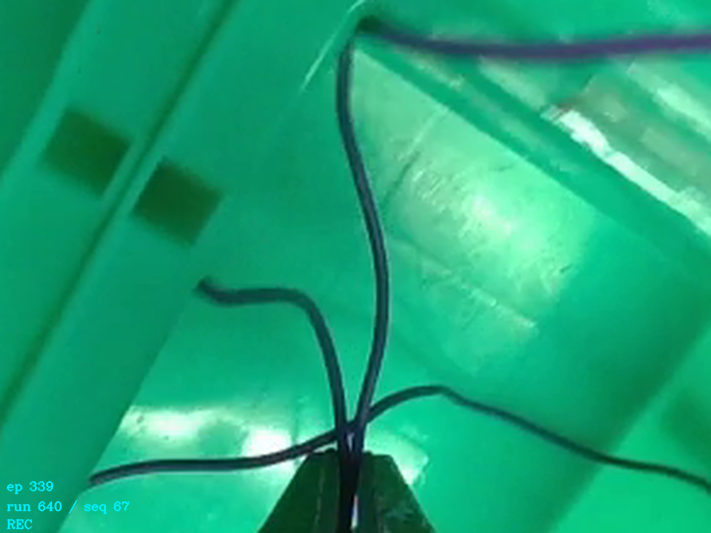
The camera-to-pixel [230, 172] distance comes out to 9.2 centimetres.
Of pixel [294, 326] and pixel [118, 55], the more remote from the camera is pixel [294, 326].
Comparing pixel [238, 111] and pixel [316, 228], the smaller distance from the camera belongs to pixel [238, 111].
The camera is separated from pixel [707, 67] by 8.8 centimetres.
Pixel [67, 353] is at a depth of 9.5 centimetres.
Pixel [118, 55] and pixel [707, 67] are 5.3 centimetres apart.
